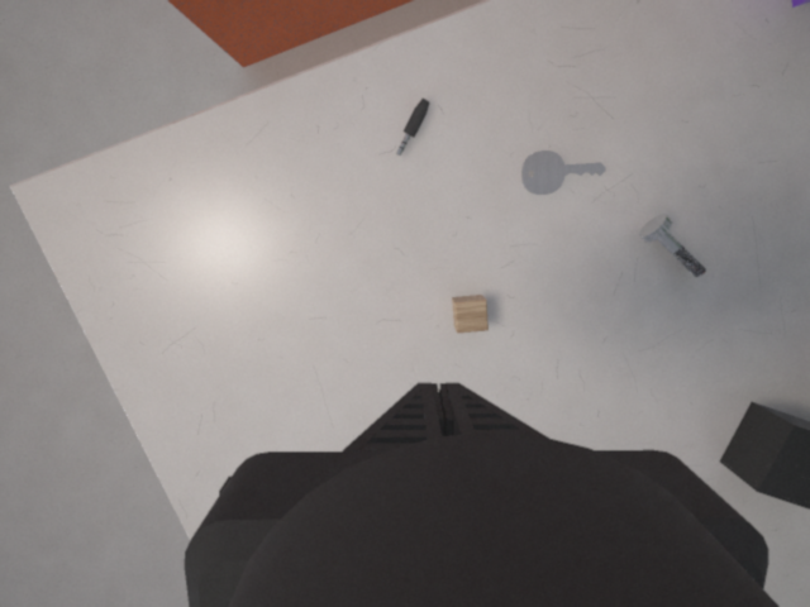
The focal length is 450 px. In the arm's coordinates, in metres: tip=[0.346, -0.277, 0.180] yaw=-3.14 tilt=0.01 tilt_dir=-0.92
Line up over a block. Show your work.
Block: at (470, 314)
Spot straight below the gripper: (421, 301)
Gap right in the image ≈ 0.030 m
Gap up in the image ≈ -0.004 m
Image right, in the arm's axes = (cos(yaw), sin(yaw)) = (cos(-3.14), sin(-3.14)) = (-1.000, -0.002)
Image up, in the arm's axes = (-sin(yaw), cos(yaw)) = (0.002, -1.000)
Move = gap right × image right + gap up × image up = 0.030 × (-1.000, -0.002) + (-0.004) × (0.002, -1.000) = (-0.030, 0.004) m
Goal = tip + move = (0.346, -0.277) + (-0.030, 0.004) = (0.316, -0.273) m
Distance to move = √((-0.030)² + 0.004²) = 0.030 m
Already lined up (within 0.02 m)? 0.030 ≥ 0.02, so no
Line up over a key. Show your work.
Key: at (552, 171)
Spot straight below the gripper: (421, 301)
Gap right in the image ≈ 0.081 m
Gap up in the image ≈ 0.084 m
Image right, in the arm's axes = (cos(yaw), sin(yaw)) = (cos(-3.14), sin(-3.14)) = (-1.000, -0.002)
Image up, in the arm's axes = (-sin(yaw), cos(yaw)) = (0.002, -1.000)
Move = gap right × image right + gap up × image up = 0.081 × (-1.000, -0.002) + 0.084 × (0.002, -1.000) = (-0.081, -0.084) m
Goal = tip + move = (0.346, -0.277) + (-0.081, -0.084) = (0.265, -0.361) m
Distance to move = √((-0.081)² + (-0.084)²) = 0.117 m
Already lined up (within 0.02 m)? 0.117 ≥ 0.02, so no
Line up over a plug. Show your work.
Plug: at (414, 123)
Spot straight below the gripper: (421, 301)
Gap right in the image ≈ -0.005 m
Gap up in the image ≈ 0.111 m
Image right, in the arm's axes = (cos(yaw), sin(yaw)) = (cos(-3.14), sin(-3.14)) = (-1.000, -0.002)
Image up, in the arm's axes = (-sin(yaw), cos(yaw)) = (0.002, -1.000)
Move = gap right × image right + gap up × image up = -0.005 × (-1.000, -0.002) + 0.111 × (0.002, -1.000) = (0.005, -0.111) m
Goal = tip + move = (0.346, -0.277) + (0.005, -0.111) = (0.351, -0.388) m
Distance to move = √(0.005² + (-0.111)²) = 0.111 m
Already lined up (within 0.02 m)? 0.111 ≥ 0.02, so no
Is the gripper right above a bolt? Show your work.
Bolt: at (671, 243)
Spot straight below the gripper: (421, 301)
Gap right in the image ≈ 0.155 m
Gap up in the image ≈ 0.039 m
Image right, in the arm's axes = (cos(yaw), sin(yaw)) = (cos(-3.14), sin(-3.14)) = (-1.000, -0.002)
Image up, in the arm's axes = (-sin(yaw), cos(yaw)) = (0.002, -1.000)
Move = gap right × image right + gap up × image up = 0.155 × (-1.000, -0.002) + 0.039 × (0.002, -1.000) = (-0.155, -0.039) m
Goal = tip + move = (0.346, -0.277) + (-0.155, -0.039) = (0.191, -0.316) m
Distance to move = √((-0.155)² + (-0.039)²) = 0.160 m
Lined up (within 0.02 m)? 0.160 ≥ 0.02, so no
